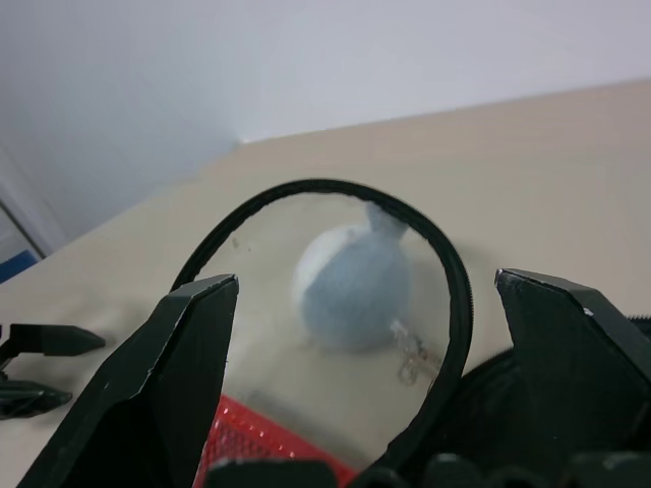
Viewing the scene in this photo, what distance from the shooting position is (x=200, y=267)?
22.7 centimetres

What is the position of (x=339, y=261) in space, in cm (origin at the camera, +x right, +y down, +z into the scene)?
(1.1, 1.0, 23.0)

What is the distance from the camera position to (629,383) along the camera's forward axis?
0.198 feet

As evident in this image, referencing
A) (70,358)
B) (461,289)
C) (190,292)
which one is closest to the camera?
(190,292)

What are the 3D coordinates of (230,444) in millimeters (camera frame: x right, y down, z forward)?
(-44, 99, 195)

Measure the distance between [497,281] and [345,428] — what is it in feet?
0.461

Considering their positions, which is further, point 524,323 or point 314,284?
point 314,284

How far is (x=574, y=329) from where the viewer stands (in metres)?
0.072

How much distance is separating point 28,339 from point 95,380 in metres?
0.336

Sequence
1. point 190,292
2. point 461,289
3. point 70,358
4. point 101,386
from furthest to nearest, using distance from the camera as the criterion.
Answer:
1. point 70,358
2. point 461,289
3. point 190,292
4. point 101,386

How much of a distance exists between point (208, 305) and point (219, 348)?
12 mm

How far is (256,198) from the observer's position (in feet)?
0.819

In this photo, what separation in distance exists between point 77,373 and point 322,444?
0.250 meters

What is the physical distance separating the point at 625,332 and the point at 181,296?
7.8 centimetres

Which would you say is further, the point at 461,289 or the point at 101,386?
the point at 461,289

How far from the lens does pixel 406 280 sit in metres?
0.239

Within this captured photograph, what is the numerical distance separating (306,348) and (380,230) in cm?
9.8

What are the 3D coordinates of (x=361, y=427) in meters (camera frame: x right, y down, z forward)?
(0.022, 0.095, 0.207)

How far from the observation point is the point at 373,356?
9.62 inches

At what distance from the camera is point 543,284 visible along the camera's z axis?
3.23 inches

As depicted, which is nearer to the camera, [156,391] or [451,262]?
[156,391]

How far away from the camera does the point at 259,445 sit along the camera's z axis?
19.0 cm

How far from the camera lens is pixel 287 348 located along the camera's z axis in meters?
0.280
